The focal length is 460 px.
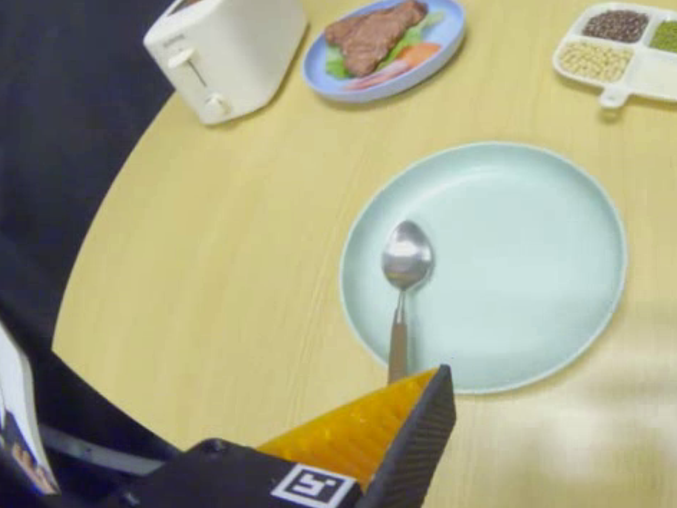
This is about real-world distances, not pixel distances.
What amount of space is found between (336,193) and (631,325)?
280 mm

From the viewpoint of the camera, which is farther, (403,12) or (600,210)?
(403,12)

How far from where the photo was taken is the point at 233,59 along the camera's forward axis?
47.3cm

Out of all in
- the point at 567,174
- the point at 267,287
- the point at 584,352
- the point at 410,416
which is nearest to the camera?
the point at 410,416

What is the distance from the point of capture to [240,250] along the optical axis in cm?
44.7

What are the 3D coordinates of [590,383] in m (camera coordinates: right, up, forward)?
(0.141, -0.096, 0.243)

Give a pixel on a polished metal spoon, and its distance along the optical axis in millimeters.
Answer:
(405, 264), 337 millimeters

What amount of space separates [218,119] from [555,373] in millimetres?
502

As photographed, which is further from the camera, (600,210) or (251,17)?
(251,17)

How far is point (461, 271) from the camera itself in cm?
32.1

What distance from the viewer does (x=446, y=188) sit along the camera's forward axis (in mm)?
359

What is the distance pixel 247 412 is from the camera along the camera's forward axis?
1.171ft

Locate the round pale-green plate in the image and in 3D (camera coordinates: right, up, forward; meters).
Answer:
[524, 279], at (0.123, -0.021, 0.294)

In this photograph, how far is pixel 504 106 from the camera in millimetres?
388

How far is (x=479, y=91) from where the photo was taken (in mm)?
414

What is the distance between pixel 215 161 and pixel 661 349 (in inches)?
20.18

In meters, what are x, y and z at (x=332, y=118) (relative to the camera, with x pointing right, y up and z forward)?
(-0.014, 0.163, 0.490)

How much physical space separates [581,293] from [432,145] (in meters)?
0.210

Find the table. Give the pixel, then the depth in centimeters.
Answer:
[221,250], 46.1 centimeters

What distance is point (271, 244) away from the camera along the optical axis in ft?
1.408
